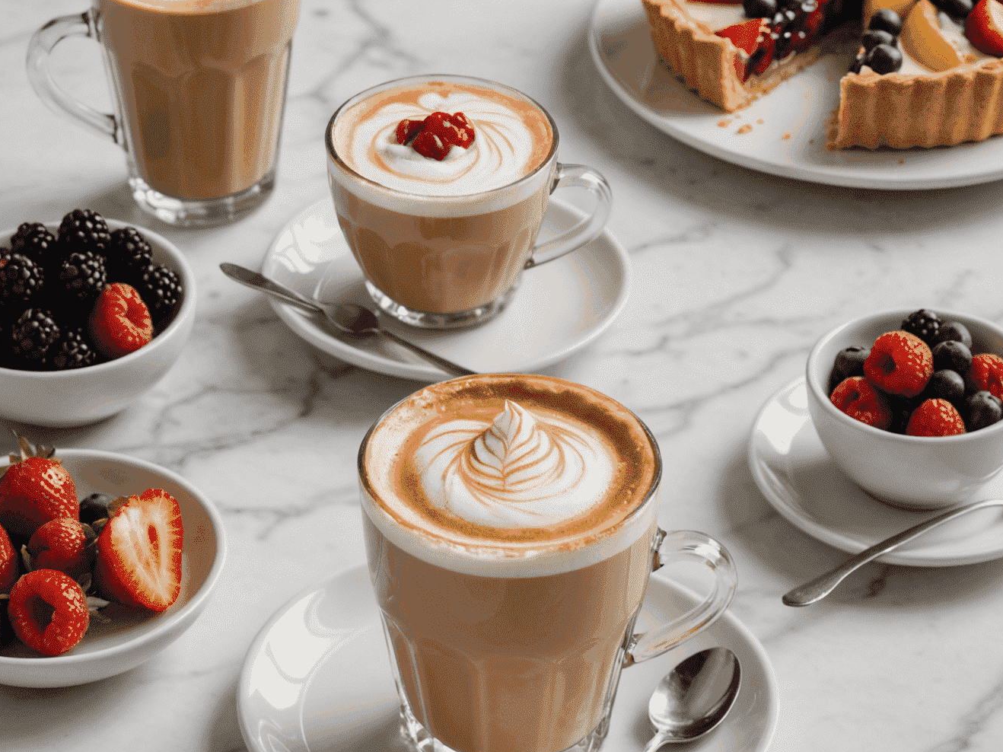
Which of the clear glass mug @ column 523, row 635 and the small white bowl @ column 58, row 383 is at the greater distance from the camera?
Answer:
the small white bowl
